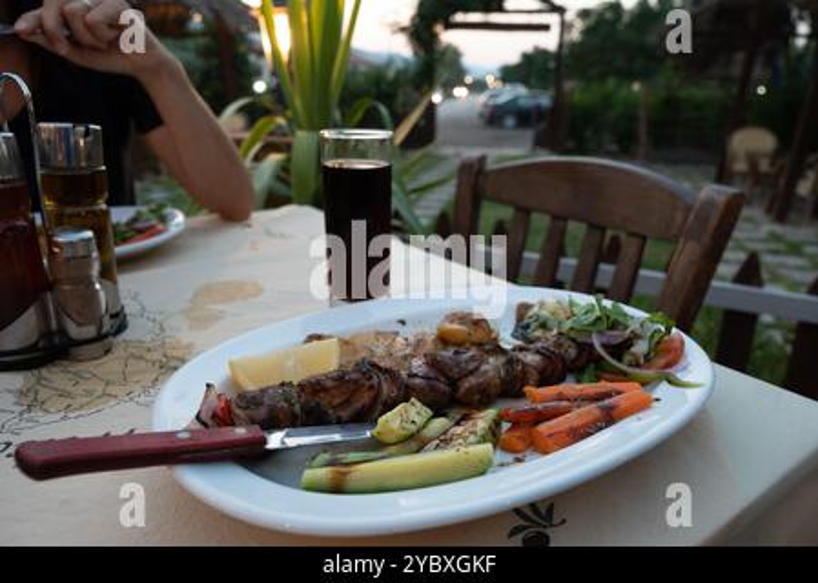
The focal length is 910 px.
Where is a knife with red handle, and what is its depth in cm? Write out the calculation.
Position in the image: (172, 449)
Endpoints: (19, 460), (372, 427)
Span in the image = sqrt((372 - 19)**2 + (460 - 427)**2) = 355 px
Physical span ~ 19.3 cm
Depth = focal length * physical span / span in the image = 910 * 19.3 / 355 = 49.5 cm
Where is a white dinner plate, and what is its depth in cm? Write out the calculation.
Position in the image: (421, 505)
Endpoints: (159, 429), (700, 407)
Span in the image = sqrt((700 - 159)**2 + (429 - 407)**2) = 541 px
Physical span ~ 30.2 cm
Depth = focal length * physical span / span in the image = 910 * 30.2 / 541 = 50.8 cm
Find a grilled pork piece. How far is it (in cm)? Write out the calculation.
Position in the image: (388, 387)
Endpoints: (199, 416), (563, 361)
Span in the image = sqrt((563 - 199)**2 + (416 - 361)**2) = 368 px
Physical span ~ 24.6 cm
Depth = focal length * physical span / span in the image = 910 * 24.6 / 368 = 60.8 cm
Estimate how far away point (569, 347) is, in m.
0.676
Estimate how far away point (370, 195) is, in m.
0.826
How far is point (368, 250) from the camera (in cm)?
84.9
